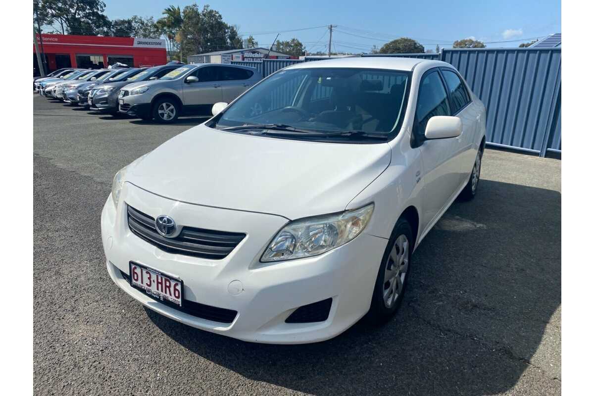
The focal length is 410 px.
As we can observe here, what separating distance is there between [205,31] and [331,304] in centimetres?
8593

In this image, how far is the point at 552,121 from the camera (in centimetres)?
795

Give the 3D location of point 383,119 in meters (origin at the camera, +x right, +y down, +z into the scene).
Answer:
(0.63, -0.57, 2.99)

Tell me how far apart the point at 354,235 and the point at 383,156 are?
0.68 metres

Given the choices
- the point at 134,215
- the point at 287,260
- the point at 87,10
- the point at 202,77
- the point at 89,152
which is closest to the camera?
the point at 287,260

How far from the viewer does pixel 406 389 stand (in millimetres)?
2152

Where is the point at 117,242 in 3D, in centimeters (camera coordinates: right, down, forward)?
(-105, 26, 241)

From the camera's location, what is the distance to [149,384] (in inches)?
85.4

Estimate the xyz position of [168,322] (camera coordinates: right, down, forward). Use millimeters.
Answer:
(-829, 806, 2670)

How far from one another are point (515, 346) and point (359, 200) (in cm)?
137

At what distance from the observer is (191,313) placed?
220 cm

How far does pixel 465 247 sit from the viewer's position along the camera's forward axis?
3893mm

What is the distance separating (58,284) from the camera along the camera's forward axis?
312cm

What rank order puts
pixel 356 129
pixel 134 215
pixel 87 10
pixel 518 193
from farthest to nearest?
pixel 87 10 → pixel 518 193 → pixel 356 129 → pixel 134 215

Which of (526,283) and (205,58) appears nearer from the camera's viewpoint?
(526,283)

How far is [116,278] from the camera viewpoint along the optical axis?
8.23 feet

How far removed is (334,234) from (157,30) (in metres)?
85.6

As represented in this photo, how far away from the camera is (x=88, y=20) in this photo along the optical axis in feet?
227

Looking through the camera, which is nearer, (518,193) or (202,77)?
(518,193)

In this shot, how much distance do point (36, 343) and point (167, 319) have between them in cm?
75

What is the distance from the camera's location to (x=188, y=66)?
12961mm

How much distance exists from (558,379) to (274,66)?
14.8 m

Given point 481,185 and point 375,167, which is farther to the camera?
point 481,185
